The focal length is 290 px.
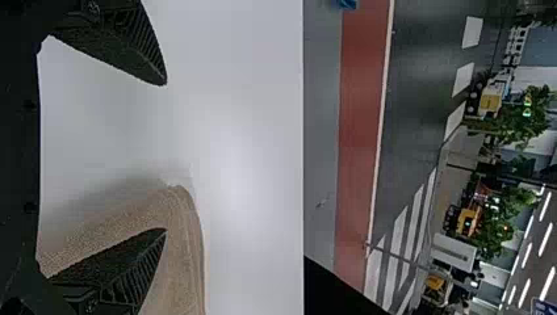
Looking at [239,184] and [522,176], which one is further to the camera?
[522,176]

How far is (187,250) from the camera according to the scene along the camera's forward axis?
30.0 cm

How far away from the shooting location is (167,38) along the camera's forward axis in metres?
0.265

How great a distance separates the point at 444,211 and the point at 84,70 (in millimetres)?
8814

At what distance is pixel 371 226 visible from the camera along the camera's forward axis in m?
3.424

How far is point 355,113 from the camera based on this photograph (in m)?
2.455

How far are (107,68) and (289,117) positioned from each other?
9.95 inches

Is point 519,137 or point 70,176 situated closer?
point 70,176

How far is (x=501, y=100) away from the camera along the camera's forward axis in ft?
23.102

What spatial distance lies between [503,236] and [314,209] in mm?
8818

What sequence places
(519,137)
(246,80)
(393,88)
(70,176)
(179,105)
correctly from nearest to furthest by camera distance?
(70,176) → (179,105) → (246,80) → (393,88) → (519,137)

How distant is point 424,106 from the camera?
4.193m

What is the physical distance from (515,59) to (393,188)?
947.2 centimetres

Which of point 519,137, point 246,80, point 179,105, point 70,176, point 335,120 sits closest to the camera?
point 70,176

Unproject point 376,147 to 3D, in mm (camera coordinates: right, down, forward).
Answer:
(1040, -93, 3027)

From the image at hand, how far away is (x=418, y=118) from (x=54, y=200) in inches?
176.22

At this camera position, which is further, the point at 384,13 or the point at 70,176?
the point at 384,13

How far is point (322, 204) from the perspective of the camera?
2348 millimetres

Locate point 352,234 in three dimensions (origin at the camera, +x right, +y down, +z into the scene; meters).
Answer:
(0.802, 0.846, 3.078)

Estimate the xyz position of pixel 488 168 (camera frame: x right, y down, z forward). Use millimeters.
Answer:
(4552, 268, 6126)

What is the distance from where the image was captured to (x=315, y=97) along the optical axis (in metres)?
1.929

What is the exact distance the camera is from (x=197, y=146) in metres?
0.319

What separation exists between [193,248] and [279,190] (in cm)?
18.0
